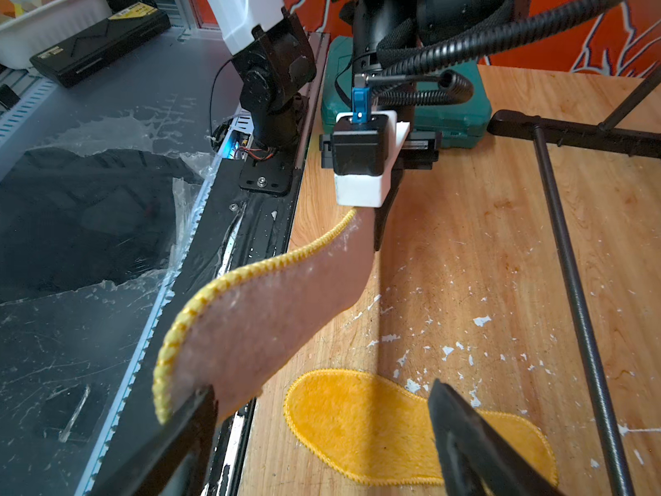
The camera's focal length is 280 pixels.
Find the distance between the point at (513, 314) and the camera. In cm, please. Approx. 31.9 centimeters.
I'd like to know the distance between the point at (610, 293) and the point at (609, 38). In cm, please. Approx. 52.4 centimeters.
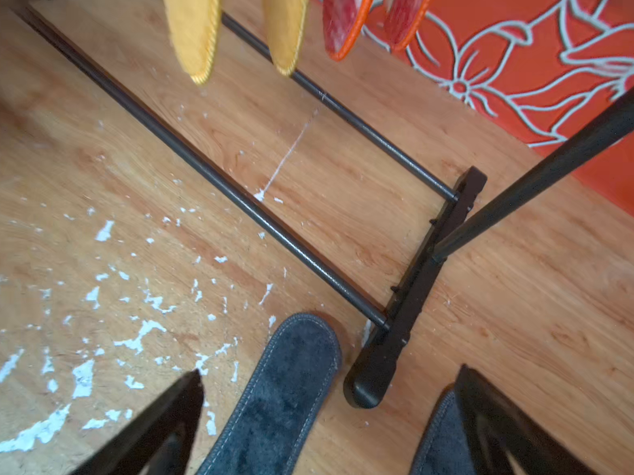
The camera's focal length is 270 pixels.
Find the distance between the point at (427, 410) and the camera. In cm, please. Approx. 25.0 centimeters.
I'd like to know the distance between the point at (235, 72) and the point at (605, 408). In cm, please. Approx. 58.6 centimeters.
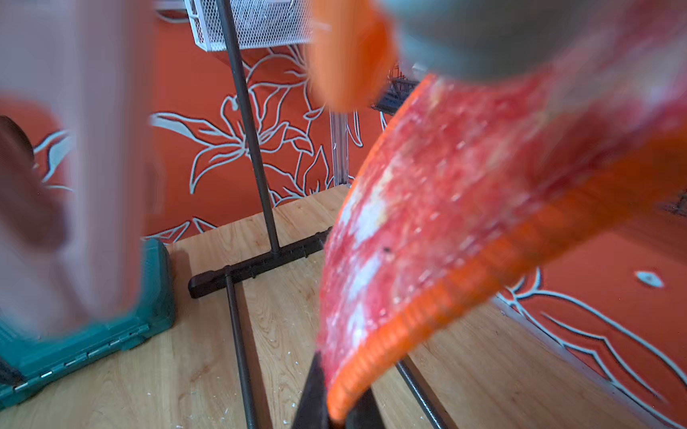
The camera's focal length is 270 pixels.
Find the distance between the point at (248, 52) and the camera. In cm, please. Approx. 56.3 centimeters.
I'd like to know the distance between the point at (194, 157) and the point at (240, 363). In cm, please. Approx. 43.7 centimeters.
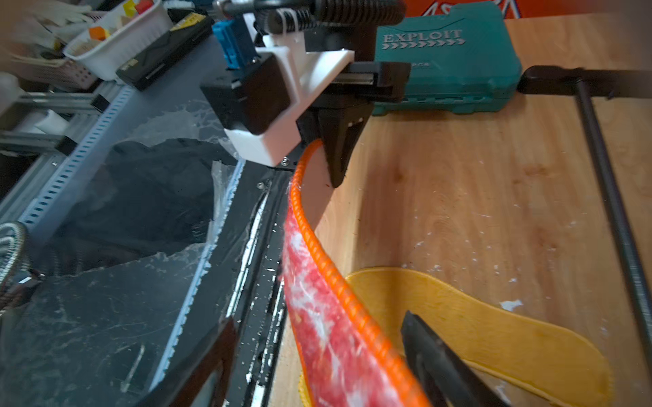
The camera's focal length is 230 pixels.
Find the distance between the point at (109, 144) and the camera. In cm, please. Approx. 45.2 centimeters.
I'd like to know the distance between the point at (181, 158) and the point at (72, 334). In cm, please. Approx. 26.4 centimeters.
